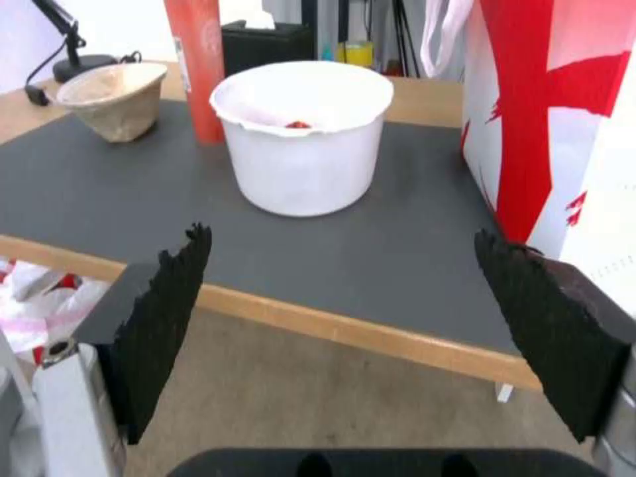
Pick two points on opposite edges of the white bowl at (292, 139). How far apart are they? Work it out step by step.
Actual size ≈ 17.8 cm
Opposite edges: (226, 139), (379, 139)
Apparent size = 379 - 226 = 153 px
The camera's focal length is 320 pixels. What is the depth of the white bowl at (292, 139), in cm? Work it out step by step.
Depth = focal length × actual size / apparent size = 320 × 17.8 / 153 = 37.2 cm
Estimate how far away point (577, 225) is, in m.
0.252
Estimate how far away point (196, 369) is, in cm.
116.5
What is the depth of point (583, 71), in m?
0.227
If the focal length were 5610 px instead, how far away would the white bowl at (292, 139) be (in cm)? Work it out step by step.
Depth = focal length × actual size / apparent size = 5610 × 17.8 / 153 = 652.7 cm
